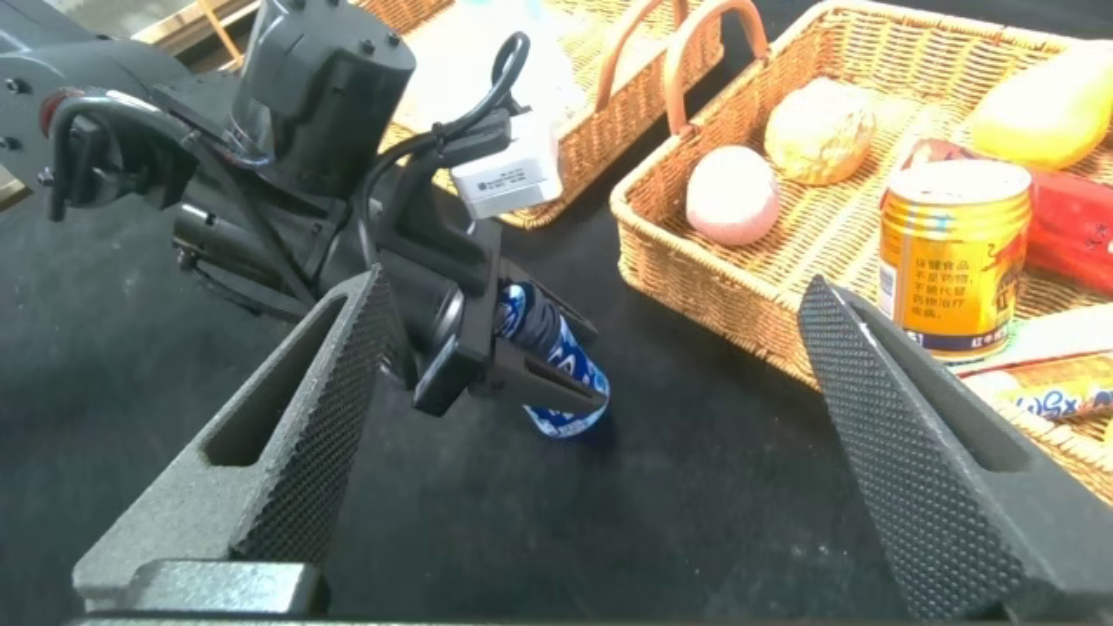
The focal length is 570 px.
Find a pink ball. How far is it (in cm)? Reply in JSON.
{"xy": [733, 183], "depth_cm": 38.5}
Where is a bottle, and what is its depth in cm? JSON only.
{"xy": [531, 324], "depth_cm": 28.6}
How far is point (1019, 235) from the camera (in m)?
0.272
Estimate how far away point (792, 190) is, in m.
0.436
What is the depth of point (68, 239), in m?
0.591
